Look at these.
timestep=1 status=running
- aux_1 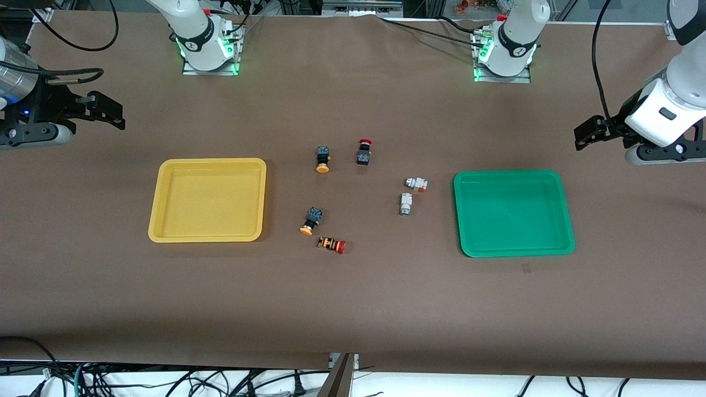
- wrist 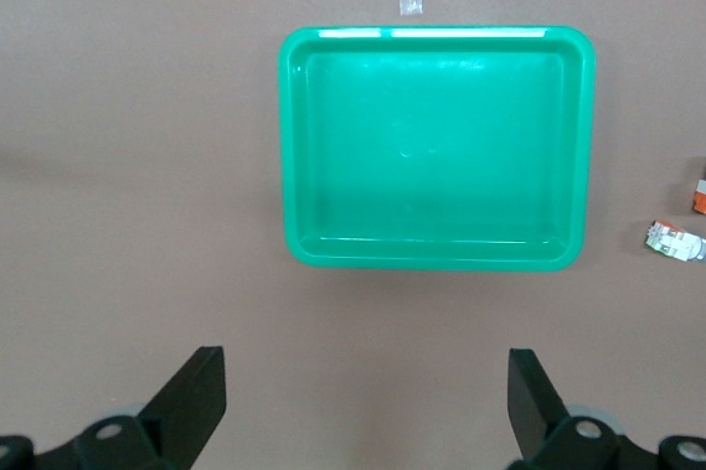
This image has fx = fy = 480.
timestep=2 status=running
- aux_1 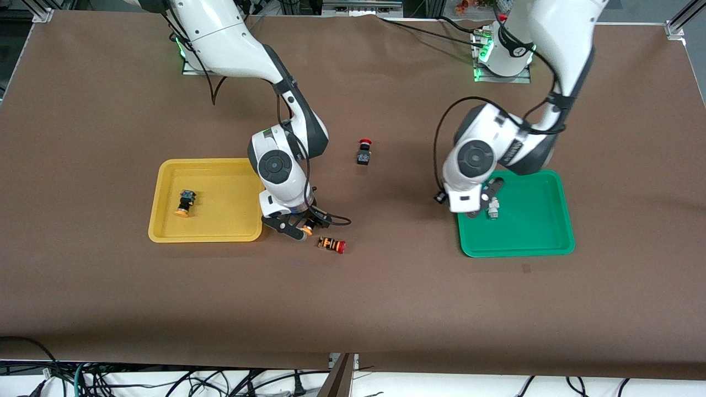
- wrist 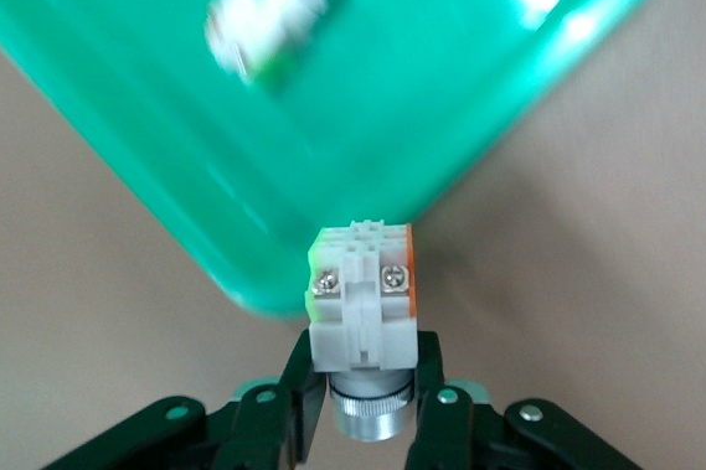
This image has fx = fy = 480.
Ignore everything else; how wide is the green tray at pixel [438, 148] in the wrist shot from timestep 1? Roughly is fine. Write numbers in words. thirty-three centimetres
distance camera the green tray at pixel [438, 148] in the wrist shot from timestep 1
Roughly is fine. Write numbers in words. fifty-four centimetres
